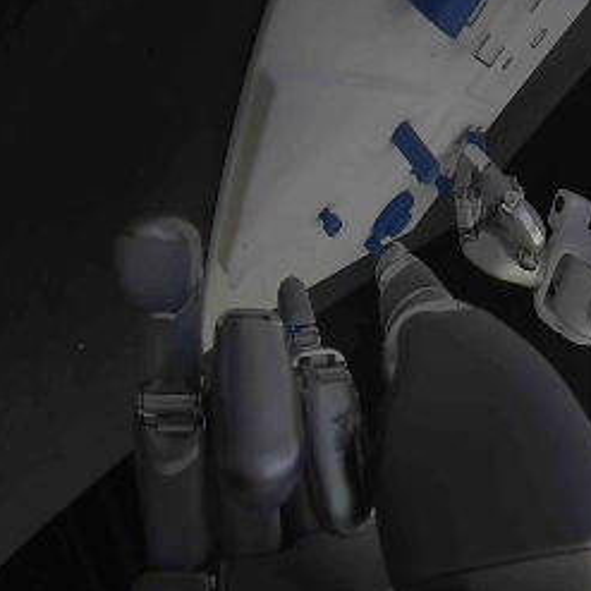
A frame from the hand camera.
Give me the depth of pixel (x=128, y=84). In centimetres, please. 10.6 cm
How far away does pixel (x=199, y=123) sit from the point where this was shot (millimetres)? 141 mm
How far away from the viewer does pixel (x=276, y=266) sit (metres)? 0.274 m
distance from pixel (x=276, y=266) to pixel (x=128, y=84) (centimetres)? 18.0 cm
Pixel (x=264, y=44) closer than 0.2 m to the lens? yes
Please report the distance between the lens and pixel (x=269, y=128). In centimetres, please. 13.9 cm
